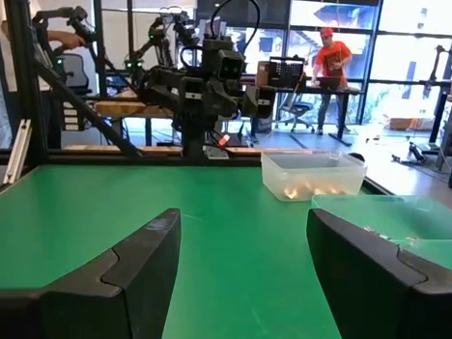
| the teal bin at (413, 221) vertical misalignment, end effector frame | 17.4 centimeters down |
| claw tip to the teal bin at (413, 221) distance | 45.0 centimeters |
